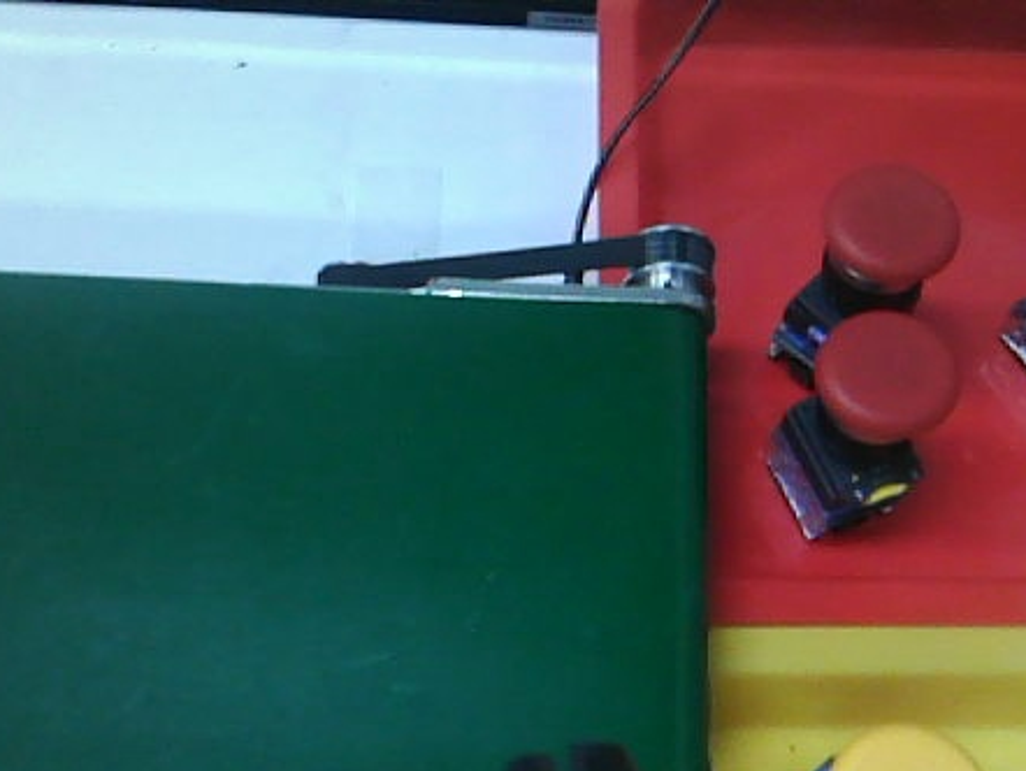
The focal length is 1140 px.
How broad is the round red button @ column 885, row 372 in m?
0.037

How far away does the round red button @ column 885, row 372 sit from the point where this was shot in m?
0.301

